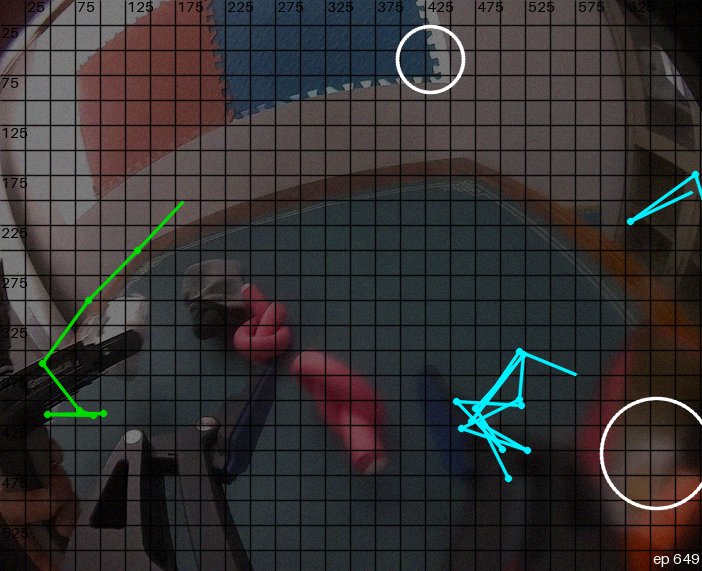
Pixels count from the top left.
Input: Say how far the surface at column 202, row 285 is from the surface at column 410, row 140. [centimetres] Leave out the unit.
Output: 62.5
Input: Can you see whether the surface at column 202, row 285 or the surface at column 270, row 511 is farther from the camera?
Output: surface at column 202, row 285
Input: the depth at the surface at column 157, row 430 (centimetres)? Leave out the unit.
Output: 16.8
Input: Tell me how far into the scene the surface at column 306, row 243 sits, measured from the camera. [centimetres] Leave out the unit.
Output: 36.3
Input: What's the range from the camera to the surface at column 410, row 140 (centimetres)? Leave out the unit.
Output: 60.4
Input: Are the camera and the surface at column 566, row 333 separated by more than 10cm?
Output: yes
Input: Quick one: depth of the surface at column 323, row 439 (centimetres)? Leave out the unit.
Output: 15.0
